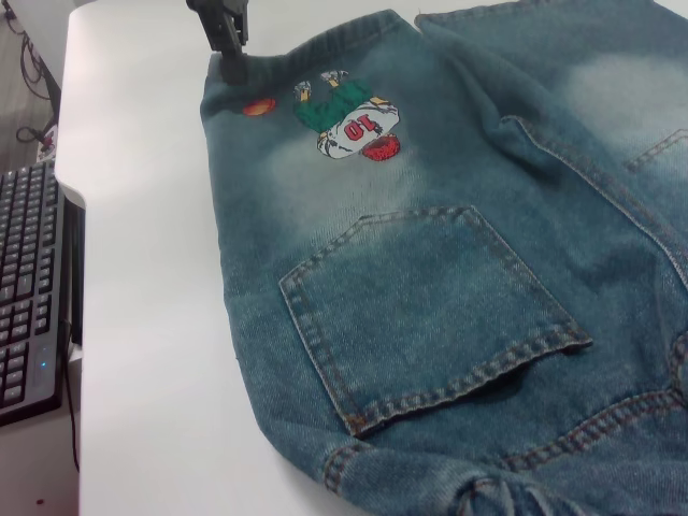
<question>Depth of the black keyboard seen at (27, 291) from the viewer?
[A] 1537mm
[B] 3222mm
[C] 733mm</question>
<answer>C</answer>
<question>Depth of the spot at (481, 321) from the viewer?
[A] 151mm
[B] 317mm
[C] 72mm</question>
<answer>B</answer>
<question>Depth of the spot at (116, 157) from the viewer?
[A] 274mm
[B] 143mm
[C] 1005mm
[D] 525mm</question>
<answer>D</answer>
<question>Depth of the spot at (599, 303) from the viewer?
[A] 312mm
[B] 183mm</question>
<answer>A</answer>
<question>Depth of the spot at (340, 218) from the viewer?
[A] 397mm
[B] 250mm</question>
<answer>A</answer>
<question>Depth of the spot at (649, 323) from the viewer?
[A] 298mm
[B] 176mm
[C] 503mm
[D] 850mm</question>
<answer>A</answer>
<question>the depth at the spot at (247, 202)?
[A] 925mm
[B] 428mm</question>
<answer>B</answer>
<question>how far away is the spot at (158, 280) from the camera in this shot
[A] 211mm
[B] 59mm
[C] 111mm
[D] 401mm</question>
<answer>D</answer>
